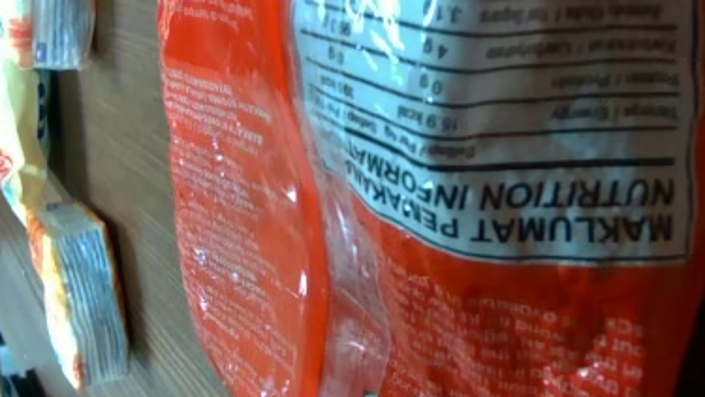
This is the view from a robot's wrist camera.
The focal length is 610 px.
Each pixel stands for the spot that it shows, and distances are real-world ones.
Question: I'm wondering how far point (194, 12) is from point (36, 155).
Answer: 22.2 cm.

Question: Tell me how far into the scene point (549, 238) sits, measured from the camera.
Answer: 5.8 cm.

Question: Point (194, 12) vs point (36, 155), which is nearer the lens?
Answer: Point (194, 12).

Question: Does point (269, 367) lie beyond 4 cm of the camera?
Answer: Yes.

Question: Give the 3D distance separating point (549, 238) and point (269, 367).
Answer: 6.1 cm.

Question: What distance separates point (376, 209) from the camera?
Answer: 6.6 cm.

